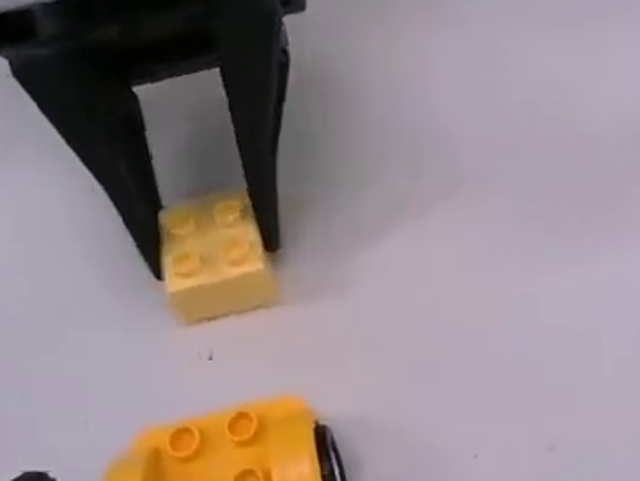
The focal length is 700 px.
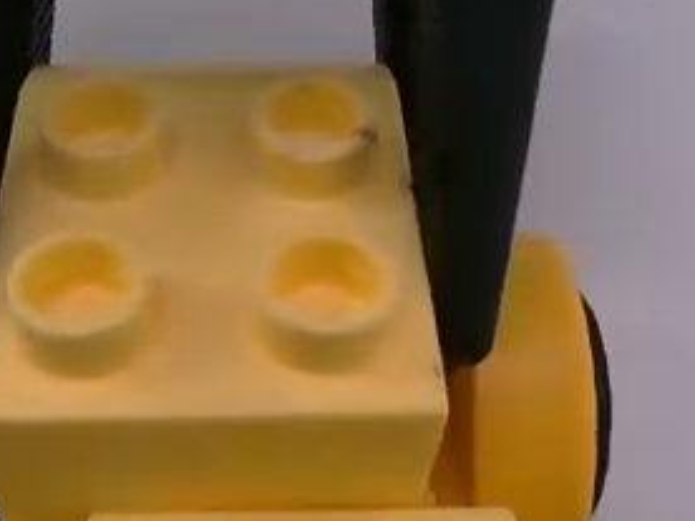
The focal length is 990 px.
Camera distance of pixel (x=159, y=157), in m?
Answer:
0.075
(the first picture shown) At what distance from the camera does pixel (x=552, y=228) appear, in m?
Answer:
0.231
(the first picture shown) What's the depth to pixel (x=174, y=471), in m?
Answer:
0.185
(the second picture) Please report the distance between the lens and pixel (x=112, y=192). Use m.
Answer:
0.074
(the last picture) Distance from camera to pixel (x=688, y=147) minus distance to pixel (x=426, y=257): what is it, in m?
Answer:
0.085
